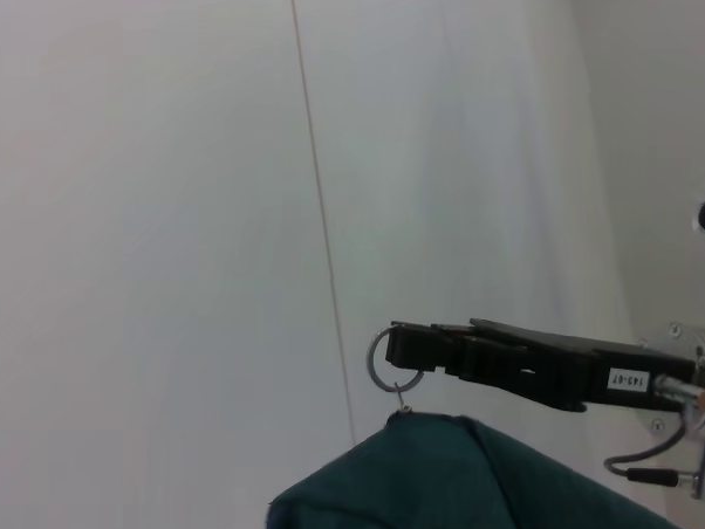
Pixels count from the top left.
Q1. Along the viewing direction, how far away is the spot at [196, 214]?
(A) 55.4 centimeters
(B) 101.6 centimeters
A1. A

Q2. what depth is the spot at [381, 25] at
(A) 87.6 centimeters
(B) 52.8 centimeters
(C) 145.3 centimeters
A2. A

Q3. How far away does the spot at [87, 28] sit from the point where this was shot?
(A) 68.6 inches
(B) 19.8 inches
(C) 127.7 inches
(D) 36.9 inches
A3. B

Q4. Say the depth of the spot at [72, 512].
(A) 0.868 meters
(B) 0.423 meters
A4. B

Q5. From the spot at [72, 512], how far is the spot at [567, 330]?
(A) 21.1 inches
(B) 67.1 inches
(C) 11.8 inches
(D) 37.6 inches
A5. D

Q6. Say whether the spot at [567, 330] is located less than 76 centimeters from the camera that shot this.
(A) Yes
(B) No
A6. B

